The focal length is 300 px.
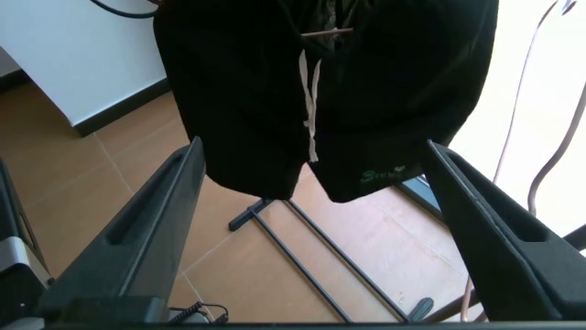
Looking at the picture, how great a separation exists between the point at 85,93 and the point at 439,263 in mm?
1943

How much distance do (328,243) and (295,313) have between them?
0.296 metres

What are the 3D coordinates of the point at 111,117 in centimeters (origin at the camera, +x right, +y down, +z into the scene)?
(-107.5, -28.4, 175.1)

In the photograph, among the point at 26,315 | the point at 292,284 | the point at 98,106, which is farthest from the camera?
the point at 98,106

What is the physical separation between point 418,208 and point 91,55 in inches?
70.32

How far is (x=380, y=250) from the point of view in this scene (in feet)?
3.909

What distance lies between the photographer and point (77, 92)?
5.191 ft

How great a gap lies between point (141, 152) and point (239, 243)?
78.6cm

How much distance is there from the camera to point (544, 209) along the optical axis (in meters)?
1.140

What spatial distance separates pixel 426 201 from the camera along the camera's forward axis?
4.224 ft

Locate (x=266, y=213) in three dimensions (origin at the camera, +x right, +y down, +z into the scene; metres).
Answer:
(-0.108, 0.213, 1.325)

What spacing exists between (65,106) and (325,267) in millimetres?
1593

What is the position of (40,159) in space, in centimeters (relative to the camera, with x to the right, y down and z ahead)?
(-137.2, -3.5, 159.7)

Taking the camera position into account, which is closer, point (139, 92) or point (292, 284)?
point (292, 284)

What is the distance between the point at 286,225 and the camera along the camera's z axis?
50.51 inches

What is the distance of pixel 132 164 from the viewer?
1.545 meters

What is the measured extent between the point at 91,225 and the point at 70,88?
0.757 m

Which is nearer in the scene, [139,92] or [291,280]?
[291,280]

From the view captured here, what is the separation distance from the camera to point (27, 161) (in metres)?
1.586

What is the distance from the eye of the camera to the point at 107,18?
1465 mm

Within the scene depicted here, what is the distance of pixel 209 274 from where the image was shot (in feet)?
3.904

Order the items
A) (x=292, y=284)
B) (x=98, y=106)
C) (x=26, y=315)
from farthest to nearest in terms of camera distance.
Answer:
(x=98, y=106) → (x=292, y=284) → (x=26, y=315)

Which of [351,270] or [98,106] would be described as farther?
[98,106]
